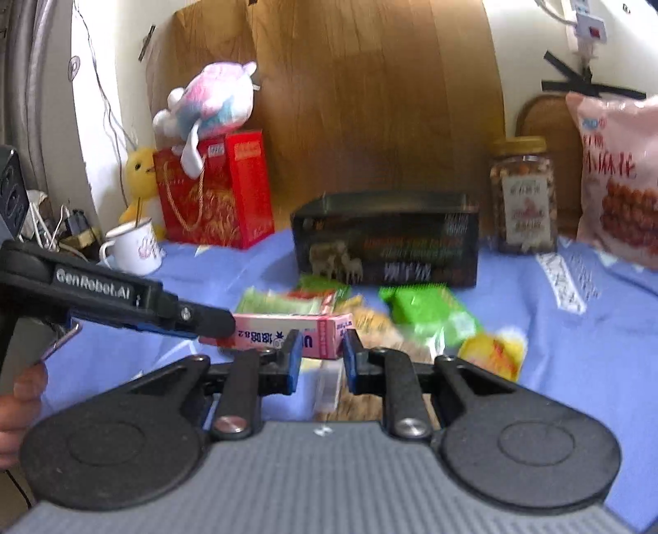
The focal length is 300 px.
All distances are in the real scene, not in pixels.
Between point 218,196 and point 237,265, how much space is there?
139mm

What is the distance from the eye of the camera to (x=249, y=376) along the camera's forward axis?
7.8 centimetres

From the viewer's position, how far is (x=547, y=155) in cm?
30.0

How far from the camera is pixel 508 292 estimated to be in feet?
0.873

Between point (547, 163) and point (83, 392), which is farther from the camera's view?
point (547, 163)

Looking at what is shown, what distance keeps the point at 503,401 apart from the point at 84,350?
39.7 cm

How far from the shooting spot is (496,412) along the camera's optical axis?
0.053 meters

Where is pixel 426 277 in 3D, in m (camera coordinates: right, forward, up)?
(0.108, 0.301, -0.015)

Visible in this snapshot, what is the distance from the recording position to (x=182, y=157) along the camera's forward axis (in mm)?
444

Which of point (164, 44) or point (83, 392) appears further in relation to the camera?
point (164, 44)

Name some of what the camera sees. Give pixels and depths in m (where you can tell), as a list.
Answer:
- wooden board [370,103]: 0.434 m
- white enamel mug [134,247]: 0.429 m
- red gift bag [216,191]: 0.478 m
- blue cloth [596,341]
- yellow plush chick [140,175]: 0.528 m

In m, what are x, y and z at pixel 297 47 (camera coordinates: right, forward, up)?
(-0.039, 0.432, 0.375)

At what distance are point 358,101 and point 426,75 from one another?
0.391 feet

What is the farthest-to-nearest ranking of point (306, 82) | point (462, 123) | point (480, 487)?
point (306, 82) → point (462, 123) → point (480, 487)

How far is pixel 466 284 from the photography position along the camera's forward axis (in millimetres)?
289

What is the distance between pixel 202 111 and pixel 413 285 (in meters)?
0.387

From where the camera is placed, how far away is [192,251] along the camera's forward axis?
1.657 feet

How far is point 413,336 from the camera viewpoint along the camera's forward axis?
0.207 m
